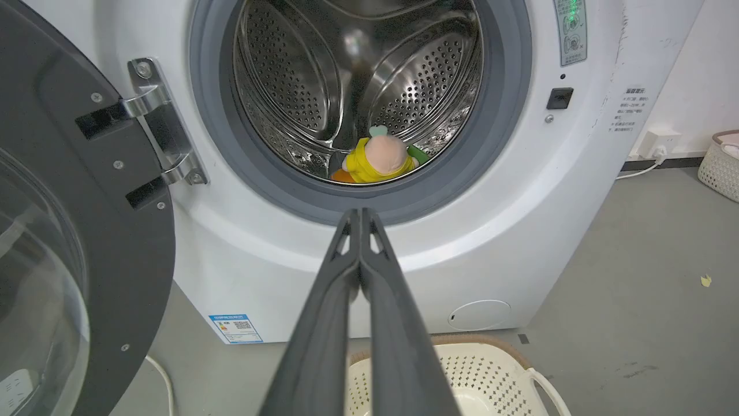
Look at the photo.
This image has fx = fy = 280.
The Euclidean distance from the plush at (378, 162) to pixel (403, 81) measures 30 cm.
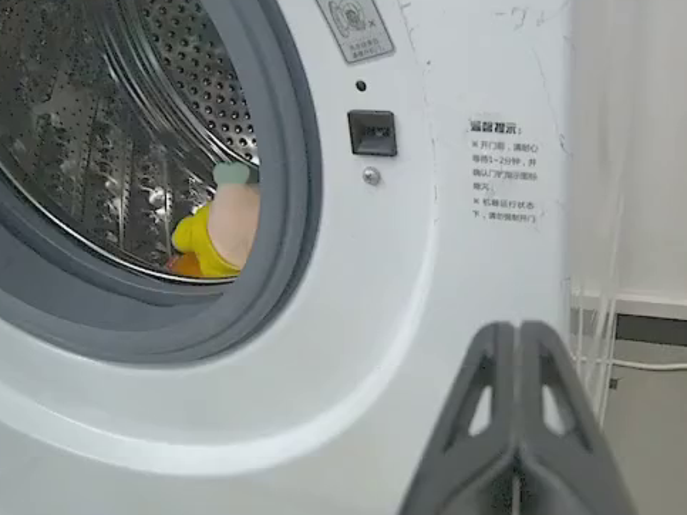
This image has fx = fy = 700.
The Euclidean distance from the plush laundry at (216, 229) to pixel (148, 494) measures 20 cm.
